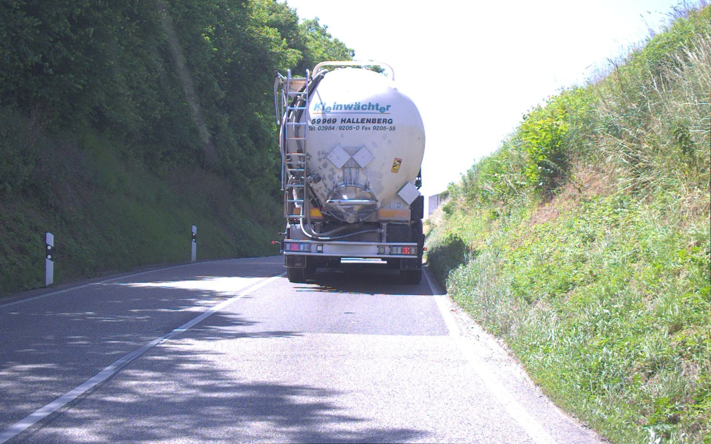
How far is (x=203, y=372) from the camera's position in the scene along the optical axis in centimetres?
1075

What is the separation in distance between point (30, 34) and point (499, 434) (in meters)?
22.4

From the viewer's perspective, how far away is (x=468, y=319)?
16285mm

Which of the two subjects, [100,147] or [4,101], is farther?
[100,147]

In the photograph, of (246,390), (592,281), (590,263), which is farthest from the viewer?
(590,263)

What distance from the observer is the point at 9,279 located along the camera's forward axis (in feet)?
69.8

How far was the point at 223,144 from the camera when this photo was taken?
53539mm

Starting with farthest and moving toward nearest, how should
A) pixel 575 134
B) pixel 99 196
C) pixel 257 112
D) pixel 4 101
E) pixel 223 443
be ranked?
pixel 257 112 → pixel 99 196 → pixel 4 101 → pixel 575 134 → pixel 223 443

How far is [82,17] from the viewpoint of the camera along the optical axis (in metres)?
32.0

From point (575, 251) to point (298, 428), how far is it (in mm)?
6605

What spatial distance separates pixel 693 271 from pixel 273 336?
5.12 metres

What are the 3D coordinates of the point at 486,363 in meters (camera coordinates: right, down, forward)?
(1.22, 1.33, 11.67)

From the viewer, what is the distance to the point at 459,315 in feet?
55.9

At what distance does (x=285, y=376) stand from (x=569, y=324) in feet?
8.28

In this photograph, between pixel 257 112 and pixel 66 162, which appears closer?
pixel 66 162

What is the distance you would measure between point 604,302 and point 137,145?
3320cm

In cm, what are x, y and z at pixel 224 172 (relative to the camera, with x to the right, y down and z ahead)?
(-572, -198, 5652)

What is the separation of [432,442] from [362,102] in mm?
13641

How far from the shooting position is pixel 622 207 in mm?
13956

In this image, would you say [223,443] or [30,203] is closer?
[223,443]

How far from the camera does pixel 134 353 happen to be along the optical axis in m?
11.7

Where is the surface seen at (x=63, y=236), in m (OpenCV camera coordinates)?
(-5.01, 0.33, 22.00)

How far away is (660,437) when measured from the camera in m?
7.43
